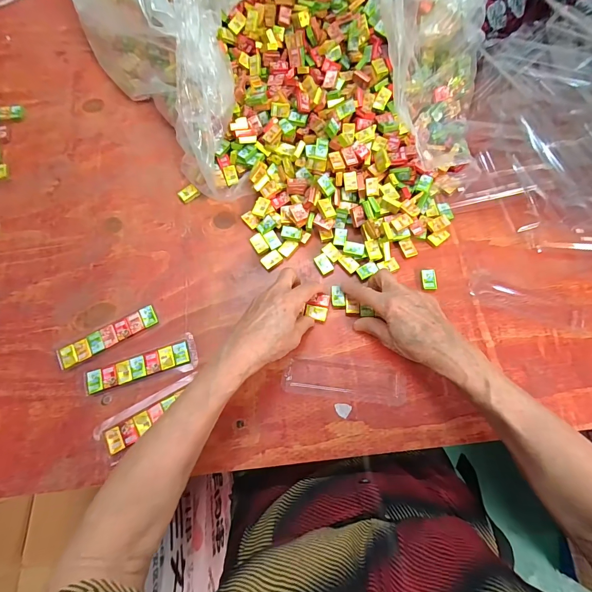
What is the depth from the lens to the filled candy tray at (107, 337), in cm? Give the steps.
Edges: (58, 362), (156, 313)
True span across the line of sight ≈ 13.3 cm
Apparent span = √((156 - 58)² + (362 - 313)²) = 110 px
Focal length ≈ 330 px
Distance = focal length · true span / apparent span = 330 · 13.3 / 110 = 39.9 cm
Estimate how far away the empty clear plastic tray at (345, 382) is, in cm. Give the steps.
Edges: (284, 373), (406, 389)
True span across the line of sight ≈ 14.1 cm
Apparent span = √((406 - 284)² + (389 - 373)²) = 123 px
Distance = focal length · true span / apparent span = 330 · 14.1 / 123 = 37.8 cm
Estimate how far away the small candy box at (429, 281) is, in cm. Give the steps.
Edges: (428, 269), (428, 291)
True span across the line of sight ≈ 2.7 cm
Apparent span = 291 - 269 = 22 px
Distance = focal length · true span / apparent span = 330 · 2.7 / 22 = 40.5 cm
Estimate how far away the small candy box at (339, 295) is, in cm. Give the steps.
Edges: (337, 285), (338, 308)
True span across the line of sight ≈ 2.8 cm
Apparent span = √((338 - 337)² + (308 - 285)²) = 23 px
Distance = focal length · true span / apparent span = 330 · 2.8 / 23 = 40.2 cm
